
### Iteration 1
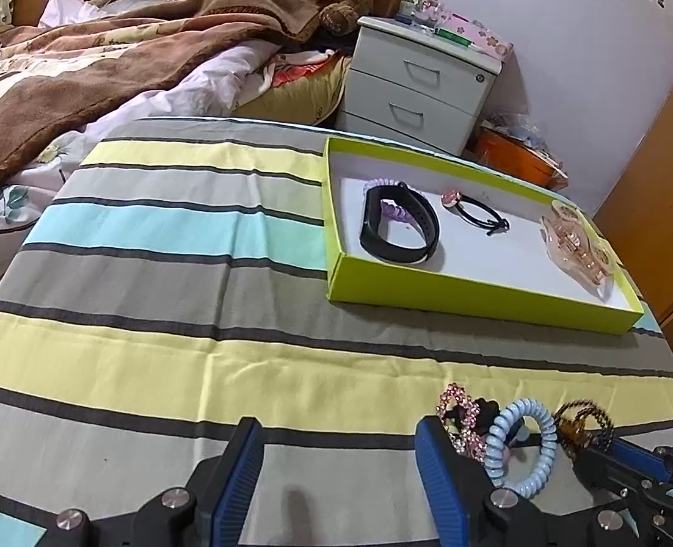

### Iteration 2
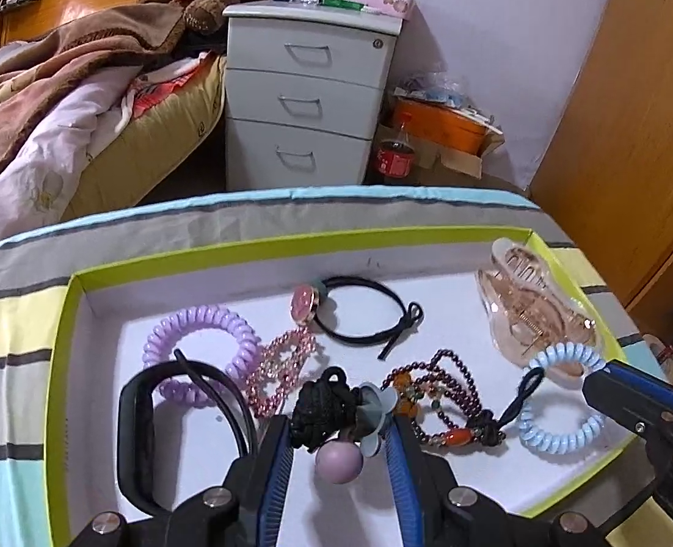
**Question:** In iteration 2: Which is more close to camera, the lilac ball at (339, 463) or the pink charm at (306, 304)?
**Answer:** the lilac ball

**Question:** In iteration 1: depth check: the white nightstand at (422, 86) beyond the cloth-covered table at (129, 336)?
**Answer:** yes

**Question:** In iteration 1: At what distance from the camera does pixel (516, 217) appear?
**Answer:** 13.9 inches

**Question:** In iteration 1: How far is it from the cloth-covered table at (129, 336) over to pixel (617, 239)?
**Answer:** 54.0 inches

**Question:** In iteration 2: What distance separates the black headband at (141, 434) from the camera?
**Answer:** 4.7 inches

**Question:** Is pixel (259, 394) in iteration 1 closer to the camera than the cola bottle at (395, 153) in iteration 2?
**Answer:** yes

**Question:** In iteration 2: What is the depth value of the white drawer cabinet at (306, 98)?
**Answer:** 33.4 inches

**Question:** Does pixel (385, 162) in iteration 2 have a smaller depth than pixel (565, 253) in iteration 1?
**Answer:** no

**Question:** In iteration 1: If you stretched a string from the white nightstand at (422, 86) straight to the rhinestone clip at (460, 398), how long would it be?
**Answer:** 38.7 inches

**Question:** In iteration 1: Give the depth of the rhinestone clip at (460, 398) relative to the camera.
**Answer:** 6.9 inches

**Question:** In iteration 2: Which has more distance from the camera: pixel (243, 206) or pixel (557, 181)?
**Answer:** pixel (557, 181)

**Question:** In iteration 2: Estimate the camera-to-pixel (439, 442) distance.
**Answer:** 5.6 inches

